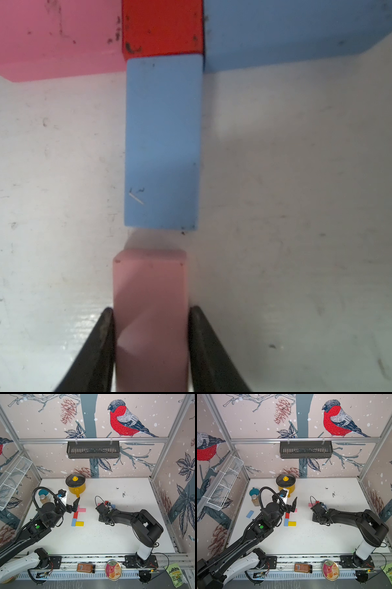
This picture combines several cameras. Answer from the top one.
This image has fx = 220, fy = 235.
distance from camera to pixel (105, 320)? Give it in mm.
79 millimeters

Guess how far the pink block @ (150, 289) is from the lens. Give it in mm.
81 millimeters

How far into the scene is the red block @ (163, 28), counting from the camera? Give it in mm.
80 millimeters

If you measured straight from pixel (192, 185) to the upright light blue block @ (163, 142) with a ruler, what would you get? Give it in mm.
19 millimeters

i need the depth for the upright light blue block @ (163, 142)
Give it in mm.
82 millimeters

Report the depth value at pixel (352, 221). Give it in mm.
101 millimeters

